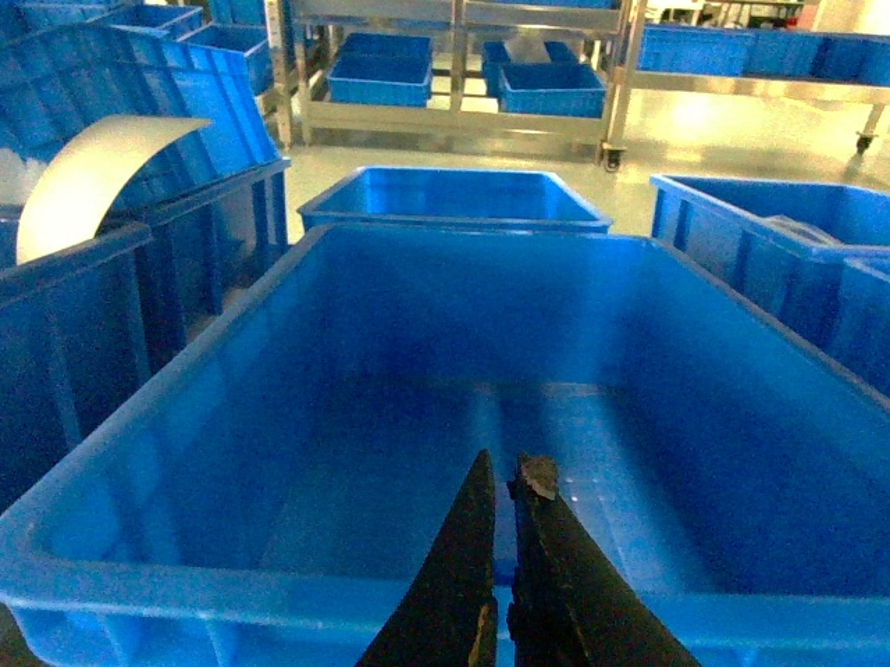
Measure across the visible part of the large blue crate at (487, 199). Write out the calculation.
Physical span ~ 32.2 cm
Opposite edges: (315, 197), (584, 201)
Span in pixels = sqrt((584 - 315)**2 + (201 - 197)**2) = 269 px
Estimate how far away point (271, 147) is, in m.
0.847
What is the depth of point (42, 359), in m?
0.371
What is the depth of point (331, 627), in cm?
12.8
